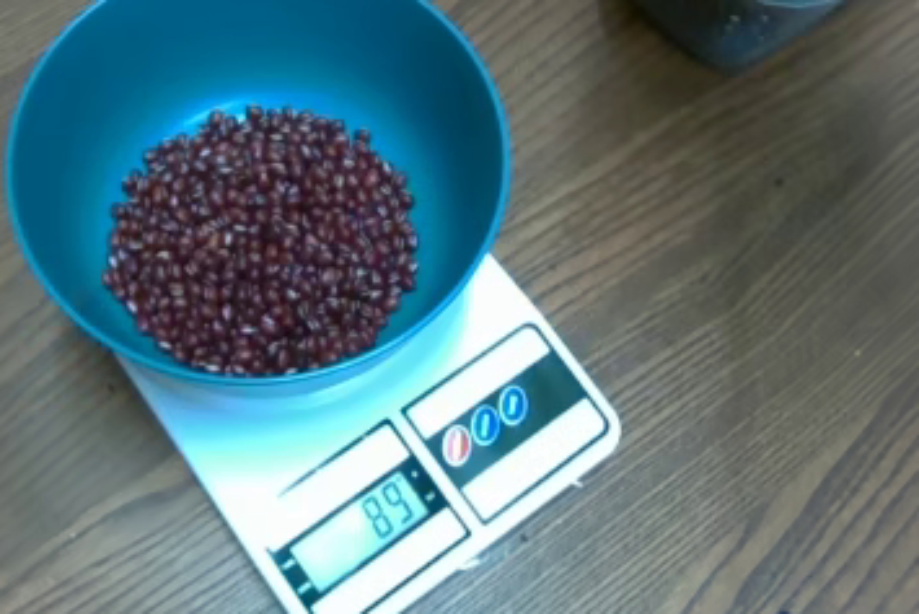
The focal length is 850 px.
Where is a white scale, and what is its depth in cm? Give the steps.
Pixel: (368, 472)
Opposite edges: (225, 515), (535, 308)
Apparent size = sqrt((535 - 225)^2 + (515 - 308)^2) = 373 px
Real size ≈ 15.1 cm
Depth = focal length * real size / apparent size = 850 * 15.1 / 373 = 34.4 cm
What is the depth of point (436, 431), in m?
0.333
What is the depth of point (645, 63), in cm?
42.1
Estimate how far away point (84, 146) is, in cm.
31.5
